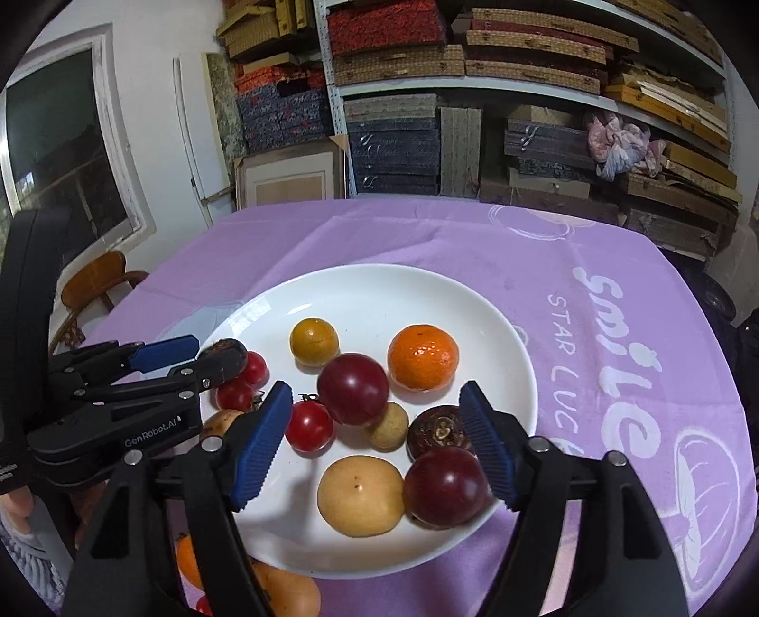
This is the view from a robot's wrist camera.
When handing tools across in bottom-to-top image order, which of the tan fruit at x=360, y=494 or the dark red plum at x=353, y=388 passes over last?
The dark red plum.
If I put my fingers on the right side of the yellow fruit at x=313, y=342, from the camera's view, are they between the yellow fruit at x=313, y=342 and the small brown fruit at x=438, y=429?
Yes.
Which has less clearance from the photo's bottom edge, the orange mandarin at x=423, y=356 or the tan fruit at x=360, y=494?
The tan fruit.
